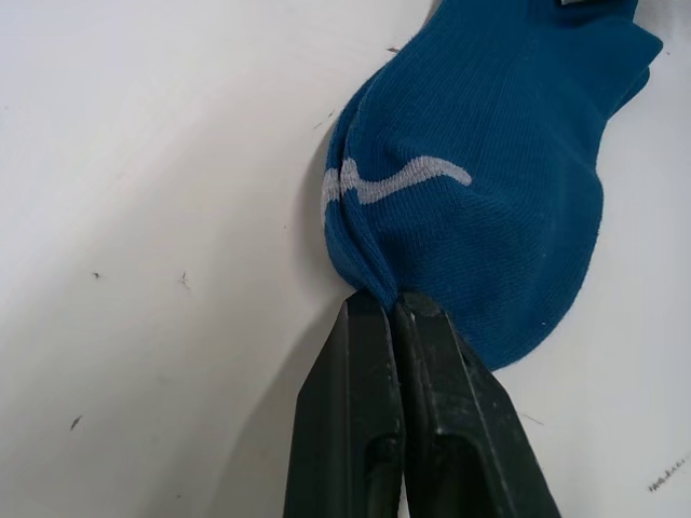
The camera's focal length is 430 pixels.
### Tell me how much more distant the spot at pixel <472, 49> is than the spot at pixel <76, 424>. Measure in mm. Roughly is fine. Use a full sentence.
Taking the spot at pixel <76, 424> as the reference, the spot at pixel <472, 49> is farther away by 61 millimeters.

